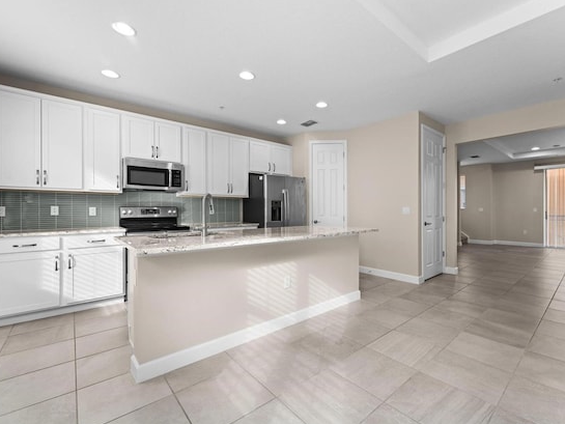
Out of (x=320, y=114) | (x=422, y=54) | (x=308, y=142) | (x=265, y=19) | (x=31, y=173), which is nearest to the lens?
(x=265, y=19)

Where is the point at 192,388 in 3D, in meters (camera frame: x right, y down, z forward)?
(-0.56, 1.10, 1.80)

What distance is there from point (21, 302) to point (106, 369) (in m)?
1.56

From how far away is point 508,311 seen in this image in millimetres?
2873

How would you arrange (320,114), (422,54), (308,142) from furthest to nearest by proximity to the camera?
1. (308,142)
2. (320,114)
3. (422,54)

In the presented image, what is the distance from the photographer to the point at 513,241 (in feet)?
25.8

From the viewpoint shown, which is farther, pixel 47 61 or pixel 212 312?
pixel 47 61

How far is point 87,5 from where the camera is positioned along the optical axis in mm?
1988

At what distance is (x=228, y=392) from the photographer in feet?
5.73

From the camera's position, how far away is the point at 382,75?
9.32 ft

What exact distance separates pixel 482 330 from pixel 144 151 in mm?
4315

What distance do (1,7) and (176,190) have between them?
2.28m

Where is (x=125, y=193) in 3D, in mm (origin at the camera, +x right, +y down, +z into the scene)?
(-2105, -257, 3936)

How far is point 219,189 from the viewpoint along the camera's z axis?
14.6 feet

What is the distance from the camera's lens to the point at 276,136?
5.46 meters

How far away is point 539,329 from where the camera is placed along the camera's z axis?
2443 mm

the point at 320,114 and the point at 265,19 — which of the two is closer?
the point at 265,19

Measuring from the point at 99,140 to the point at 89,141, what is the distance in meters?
0.09

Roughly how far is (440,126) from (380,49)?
8.94 feet

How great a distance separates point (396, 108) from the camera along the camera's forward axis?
3.81 m

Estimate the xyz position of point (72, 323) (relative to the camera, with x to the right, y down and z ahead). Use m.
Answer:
(-2.05, 1.10, 2.91)

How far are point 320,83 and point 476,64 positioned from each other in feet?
5.03

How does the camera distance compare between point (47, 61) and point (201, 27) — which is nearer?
point (201, 27)
